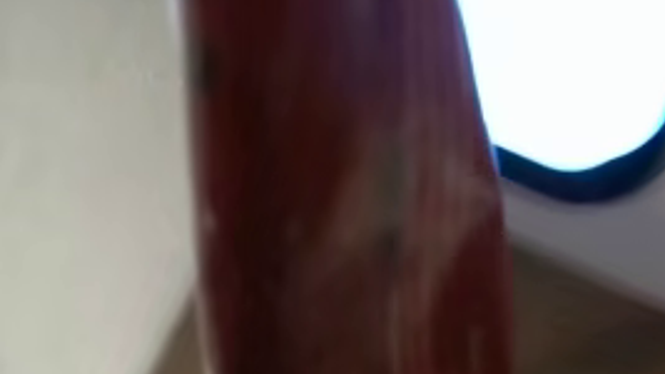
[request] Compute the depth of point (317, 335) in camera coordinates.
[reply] About 6.2 cm from the camera.
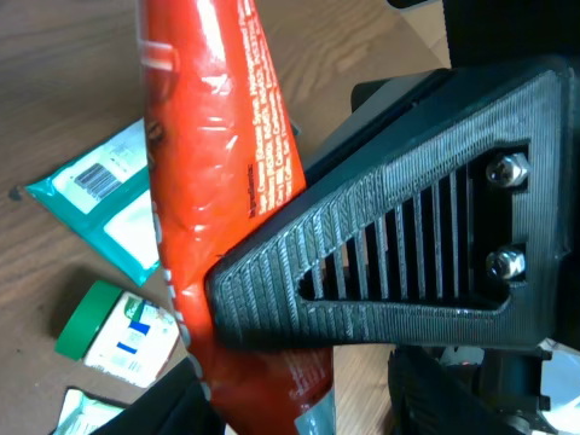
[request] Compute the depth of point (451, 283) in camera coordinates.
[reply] About 8.3 cm from the camera.
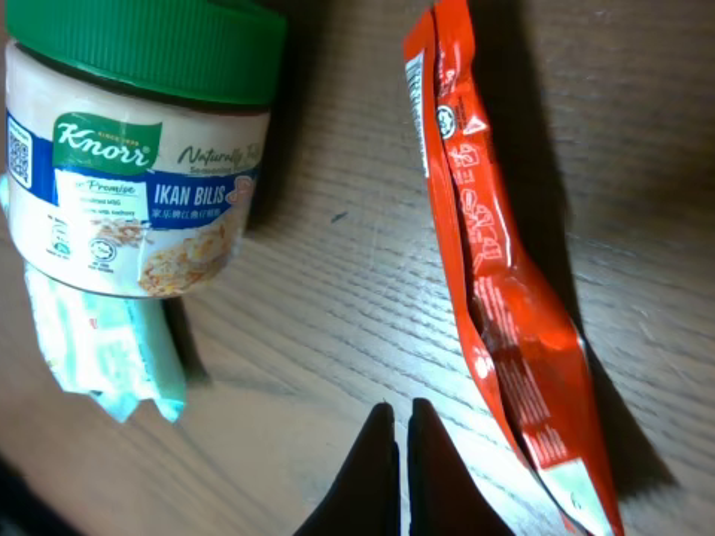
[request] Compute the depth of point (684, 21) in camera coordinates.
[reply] About 9.9 cm from the camera.
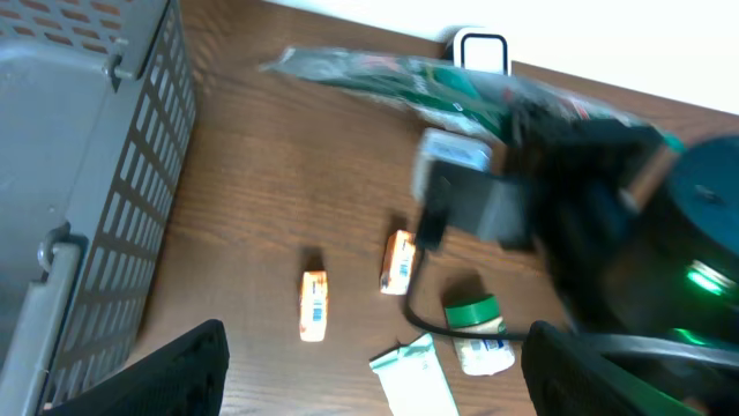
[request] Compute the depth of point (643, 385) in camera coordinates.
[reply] About 6.3 cm from the camera.
